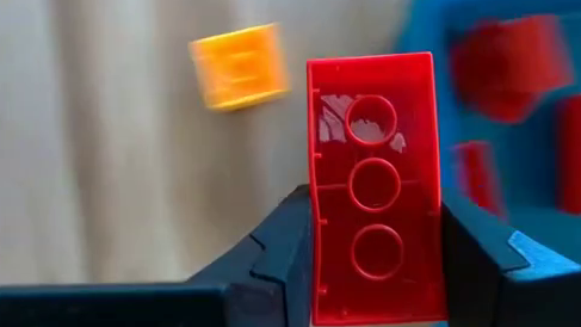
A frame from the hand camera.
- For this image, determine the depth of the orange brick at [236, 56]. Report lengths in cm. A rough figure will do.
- Around 18 centimetres.
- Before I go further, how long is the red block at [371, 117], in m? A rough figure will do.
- Around 0.06 metres.
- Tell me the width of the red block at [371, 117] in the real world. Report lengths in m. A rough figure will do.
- Around 0.03 metres.
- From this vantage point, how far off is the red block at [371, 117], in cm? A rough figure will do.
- Around 10 centimetres.
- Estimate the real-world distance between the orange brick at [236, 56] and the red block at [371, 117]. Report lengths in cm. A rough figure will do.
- Around 10 centimetres.
